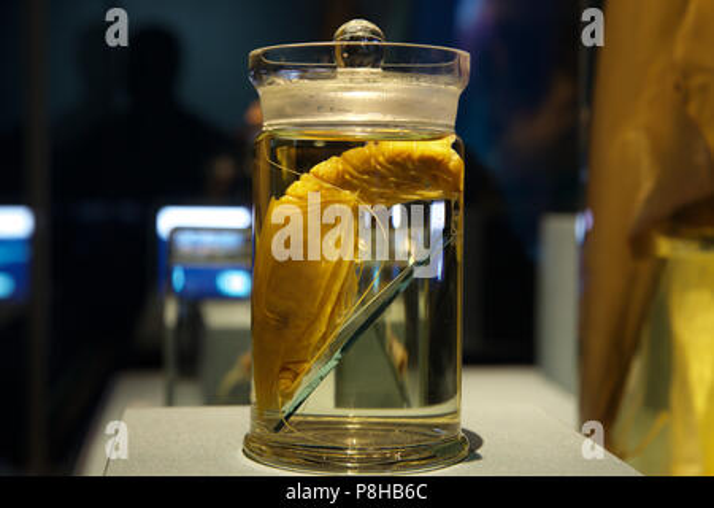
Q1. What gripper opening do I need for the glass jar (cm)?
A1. Approximately 11.3 cm.

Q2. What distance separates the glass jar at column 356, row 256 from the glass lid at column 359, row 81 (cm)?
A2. Estimated: 9.5 cm.

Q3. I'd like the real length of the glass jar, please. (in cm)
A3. My estimate is 24.6 cm.

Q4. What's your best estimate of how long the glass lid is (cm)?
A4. around 11.9 cm

